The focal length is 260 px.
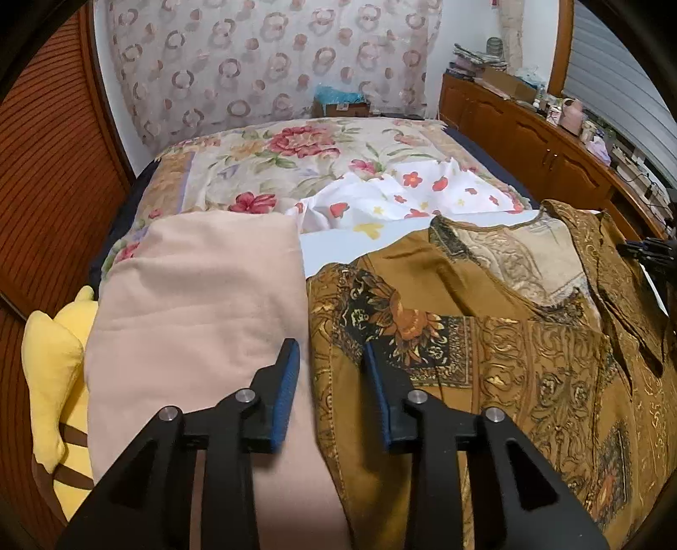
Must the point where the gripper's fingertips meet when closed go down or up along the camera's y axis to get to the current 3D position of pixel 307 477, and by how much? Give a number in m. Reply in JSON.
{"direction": "down", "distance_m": 0.038}

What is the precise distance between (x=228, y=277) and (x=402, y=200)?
543 mm

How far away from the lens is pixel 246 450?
0.062 meters

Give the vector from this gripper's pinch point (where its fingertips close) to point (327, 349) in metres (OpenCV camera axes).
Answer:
(-0.002, -0.008, -0.024)

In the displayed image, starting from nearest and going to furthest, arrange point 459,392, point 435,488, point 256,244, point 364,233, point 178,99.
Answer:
point 435,488 → point 459,392 → point 256,244 → point 364,233 → point 178,99

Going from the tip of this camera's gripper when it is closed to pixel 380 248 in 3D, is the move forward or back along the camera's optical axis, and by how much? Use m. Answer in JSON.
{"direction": "forward", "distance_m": 0.049}

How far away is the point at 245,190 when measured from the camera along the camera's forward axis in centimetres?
67.8

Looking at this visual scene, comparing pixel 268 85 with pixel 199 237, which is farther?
pixel 268 85

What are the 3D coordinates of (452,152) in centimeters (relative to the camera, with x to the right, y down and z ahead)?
(48.5, -53.4, 88.1)

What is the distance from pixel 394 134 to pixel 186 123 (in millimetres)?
1398

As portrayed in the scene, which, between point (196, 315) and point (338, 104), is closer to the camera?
point (196, 315)

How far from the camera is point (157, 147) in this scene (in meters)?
1.373

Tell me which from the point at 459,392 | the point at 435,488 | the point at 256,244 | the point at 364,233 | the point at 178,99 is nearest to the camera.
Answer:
the point at 435,488

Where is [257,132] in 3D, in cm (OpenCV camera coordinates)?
(-31.8, -64.3, 94.0)

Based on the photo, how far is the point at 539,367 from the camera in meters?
0.114

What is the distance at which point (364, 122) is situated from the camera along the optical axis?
102.0cm

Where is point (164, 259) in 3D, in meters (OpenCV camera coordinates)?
(-0.097, -0.014, 0.128)

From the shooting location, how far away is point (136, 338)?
10.7cm

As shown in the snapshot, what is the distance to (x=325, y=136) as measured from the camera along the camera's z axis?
0.898 m

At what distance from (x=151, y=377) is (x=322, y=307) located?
0.298 ft

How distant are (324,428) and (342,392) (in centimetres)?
1.7

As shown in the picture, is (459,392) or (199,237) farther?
(199,237)

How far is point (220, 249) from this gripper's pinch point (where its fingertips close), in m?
0.080

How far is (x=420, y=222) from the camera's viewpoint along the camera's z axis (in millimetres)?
199

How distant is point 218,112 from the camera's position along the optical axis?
1.352m

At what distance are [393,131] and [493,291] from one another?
1058 mm

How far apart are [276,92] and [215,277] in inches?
70.93
